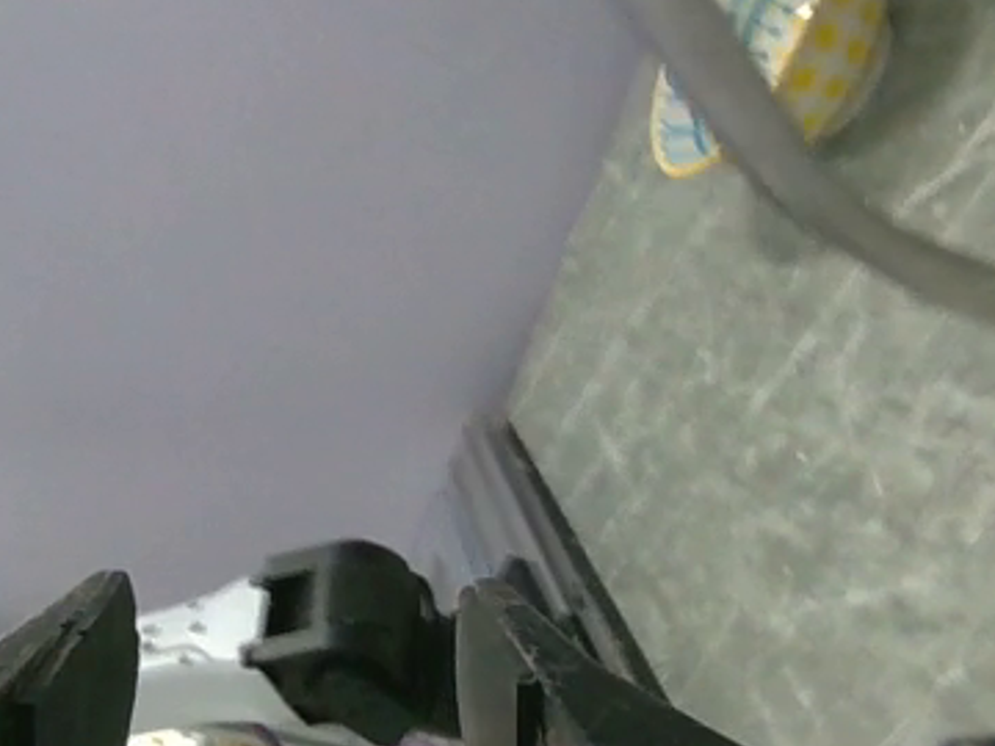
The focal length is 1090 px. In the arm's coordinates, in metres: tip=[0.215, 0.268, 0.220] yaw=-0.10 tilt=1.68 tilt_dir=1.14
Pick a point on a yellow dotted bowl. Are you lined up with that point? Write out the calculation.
Yellow dotted bowl: pixel (825, 31)
Spot straight below the gripper: right of the image
Gap right in the image ≈ 0.085 m (measured in the arm's xy plane; from this camera angle, the point appears left of the landing spot)
Gap up in the image ≈ 0.298 m
Image right, in the arm's axes = (cos(yaw), sin(yaw)) = (cos(-0.10), sin(-0.10)) = (0.995, -0.100)
Image up, in the arm's axes = (-sin(yaw), cos(yaw)) = (0.100, 0.995)
Move = gap right × image right + gap up × image up = 0.085 × (0.995, -0.100) + 0.298 × (0.100, 0.995) = (0.114, 0.288) m
Goal = tip + move = (0.215, 0.268) + (0.114, 0.288) = (0.329, 0.556) m
Length of the move = √(0.114² + 0.288²) = 0.310 m
Lined up (within 0.02 m)? 0.310 ≥ 0.02, so no
